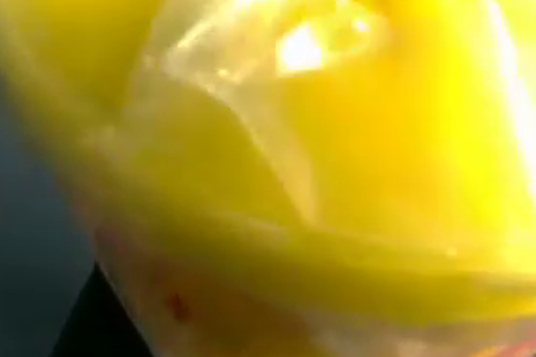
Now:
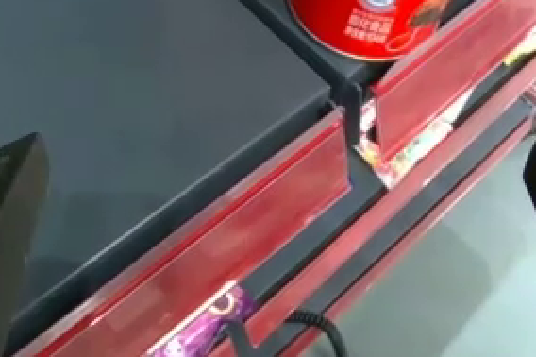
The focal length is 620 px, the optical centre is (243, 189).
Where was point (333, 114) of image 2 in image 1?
out of view
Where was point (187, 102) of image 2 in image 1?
out of view
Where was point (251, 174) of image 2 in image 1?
out of view
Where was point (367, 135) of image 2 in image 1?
out of view
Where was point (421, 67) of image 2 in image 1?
out of view
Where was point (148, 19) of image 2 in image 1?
out of view
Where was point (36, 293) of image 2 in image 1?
out of view
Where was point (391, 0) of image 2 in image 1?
out of view
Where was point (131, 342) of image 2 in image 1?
out of view
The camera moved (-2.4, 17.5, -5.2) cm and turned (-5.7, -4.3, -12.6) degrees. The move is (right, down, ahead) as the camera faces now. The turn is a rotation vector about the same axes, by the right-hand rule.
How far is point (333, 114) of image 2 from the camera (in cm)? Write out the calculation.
Match in image 1: out of view, so can't triangulate
Estimated depth ≈ 23.2 cm
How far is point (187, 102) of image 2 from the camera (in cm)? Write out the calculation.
Match in image 1: out of view, so can't triangulate
Estimated depth ≈ 23.4 cm
